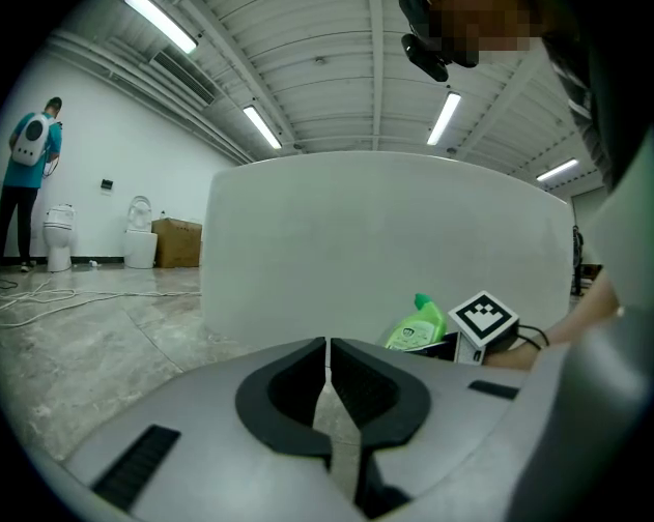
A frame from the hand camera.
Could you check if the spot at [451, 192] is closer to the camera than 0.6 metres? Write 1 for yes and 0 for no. 1
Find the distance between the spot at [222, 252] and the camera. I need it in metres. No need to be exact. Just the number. 0.44
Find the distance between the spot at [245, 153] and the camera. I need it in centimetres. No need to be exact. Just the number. 304
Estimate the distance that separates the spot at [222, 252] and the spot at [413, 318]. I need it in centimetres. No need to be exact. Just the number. 53
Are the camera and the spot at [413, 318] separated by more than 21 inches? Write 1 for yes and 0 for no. 0
